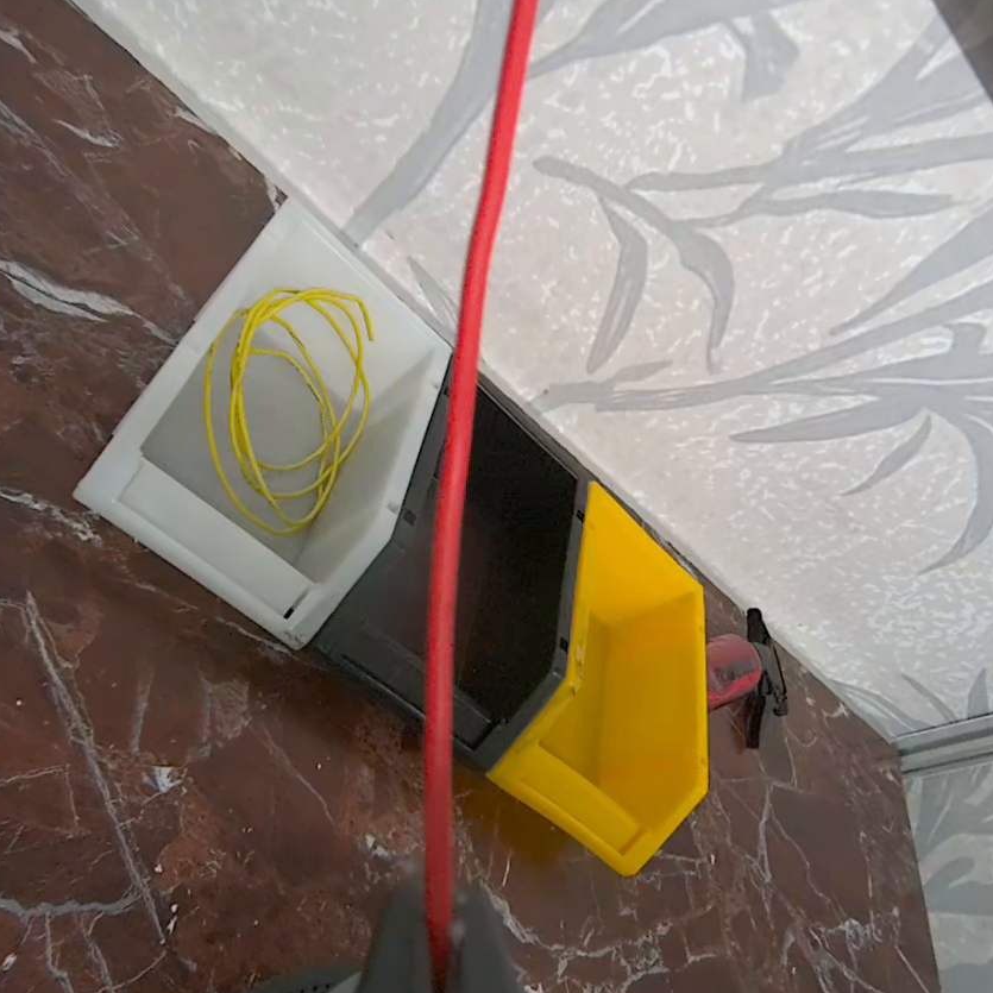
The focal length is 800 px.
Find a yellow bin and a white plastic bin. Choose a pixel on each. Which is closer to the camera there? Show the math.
Yellow bin: pixel (615, 765), depth ≈ 51.5 cm
White plastic bin: pixel (155, 488), depth ≈ 34.5 cm
Comparison: 34.5 < 51.5
Closer: white plastic bin
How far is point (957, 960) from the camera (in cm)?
78.5
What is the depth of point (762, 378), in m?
0.634
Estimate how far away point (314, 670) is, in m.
0.412
